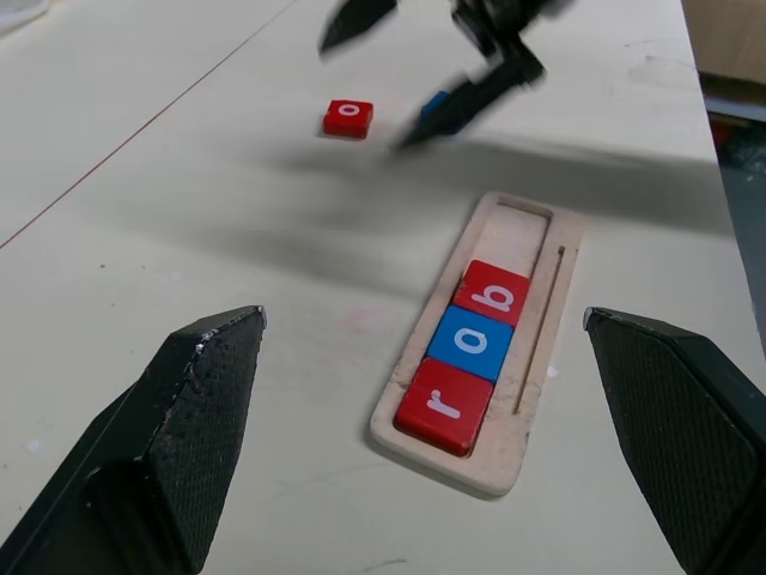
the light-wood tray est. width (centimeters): 6.2
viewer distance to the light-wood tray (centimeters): 26.8
